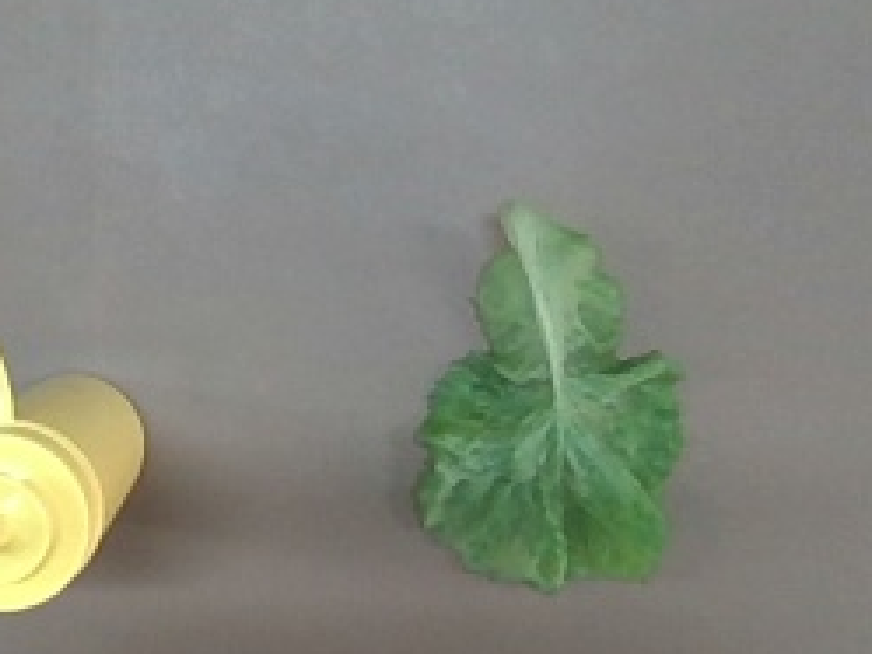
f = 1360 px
In a mirror-image copy of this picture, where would the yellow squeeze bottle at pixel (15,501) be relative to the lettuce: left or right? Format: JSON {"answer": "right"}
A gripper sweeps horizontally across the image from the left edge to the right edge. Which does it pass first, the yellow squeeze bottle at pixel (15,501) or the lettuce? Format: JSON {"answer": "the yellow squeeze bottle"}
